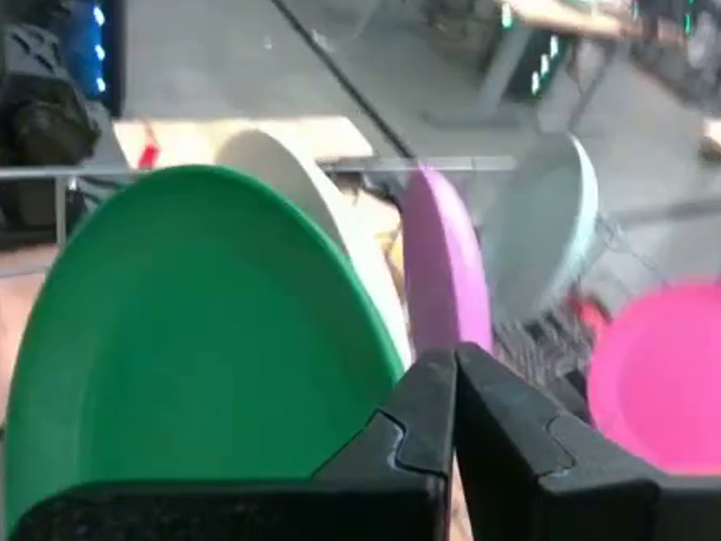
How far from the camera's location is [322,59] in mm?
2893

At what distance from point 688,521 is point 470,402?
0.164 ft

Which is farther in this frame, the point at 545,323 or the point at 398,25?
the point at 398,25

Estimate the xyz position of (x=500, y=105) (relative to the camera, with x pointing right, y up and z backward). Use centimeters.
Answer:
(82.2, 96.7, -311.7)

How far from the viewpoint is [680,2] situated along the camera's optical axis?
2882 millimetres

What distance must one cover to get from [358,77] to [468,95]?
26.94 inches

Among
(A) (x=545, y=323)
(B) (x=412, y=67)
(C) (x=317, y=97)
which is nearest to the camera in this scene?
(A) (x=545, y=323)

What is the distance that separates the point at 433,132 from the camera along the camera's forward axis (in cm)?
265.5

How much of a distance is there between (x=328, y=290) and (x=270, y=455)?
0.067 meters

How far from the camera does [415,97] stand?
2877 mm

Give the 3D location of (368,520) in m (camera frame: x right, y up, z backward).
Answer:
(0.001, -0.016, -0.035)

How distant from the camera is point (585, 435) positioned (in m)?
0.065

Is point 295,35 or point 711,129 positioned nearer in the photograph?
point 711,129

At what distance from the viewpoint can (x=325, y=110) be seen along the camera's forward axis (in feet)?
8.230

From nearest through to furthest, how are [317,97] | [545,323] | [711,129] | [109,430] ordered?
[109,430], [545,323], [711,129], [317,97]

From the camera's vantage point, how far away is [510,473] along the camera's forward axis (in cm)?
6.4

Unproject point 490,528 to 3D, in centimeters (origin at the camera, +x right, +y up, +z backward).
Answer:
(1.9, -3.7, -7.6)

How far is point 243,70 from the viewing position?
255.6cm

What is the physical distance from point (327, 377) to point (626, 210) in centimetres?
290.4

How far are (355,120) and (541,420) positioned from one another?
2.556 metres

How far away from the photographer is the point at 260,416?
206 millimetres

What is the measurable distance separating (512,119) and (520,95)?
27.0cm

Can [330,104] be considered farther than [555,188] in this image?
Yes
